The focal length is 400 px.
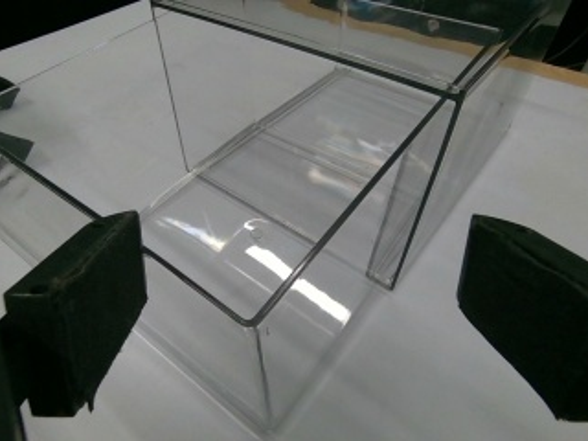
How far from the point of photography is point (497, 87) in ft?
0.56

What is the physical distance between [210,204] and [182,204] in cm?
1.8

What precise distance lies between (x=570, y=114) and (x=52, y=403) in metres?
0.39

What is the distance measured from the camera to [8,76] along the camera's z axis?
14.38 inches

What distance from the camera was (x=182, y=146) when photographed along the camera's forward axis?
0.25 metres

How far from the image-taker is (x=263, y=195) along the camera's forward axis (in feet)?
0.83

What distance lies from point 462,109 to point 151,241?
175mm

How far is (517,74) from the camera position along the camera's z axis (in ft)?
0.67

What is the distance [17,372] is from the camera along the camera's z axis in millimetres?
61

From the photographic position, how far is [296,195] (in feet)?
0.84

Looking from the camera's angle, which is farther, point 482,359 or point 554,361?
point 482,359

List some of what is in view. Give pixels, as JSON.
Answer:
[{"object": "clear plastic box", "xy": [267, 228]}]

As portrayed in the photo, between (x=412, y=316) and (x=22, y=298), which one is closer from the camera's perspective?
(x=22, y=298)

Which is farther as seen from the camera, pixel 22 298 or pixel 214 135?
pixel 214 135

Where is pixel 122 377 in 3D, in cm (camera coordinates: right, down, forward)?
(-7.7, 7.1, 17.4)

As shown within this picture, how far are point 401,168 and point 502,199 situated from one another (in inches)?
6.28

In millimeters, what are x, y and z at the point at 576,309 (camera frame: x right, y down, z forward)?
(46, 15, 68)

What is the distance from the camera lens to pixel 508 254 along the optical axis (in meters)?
0.08
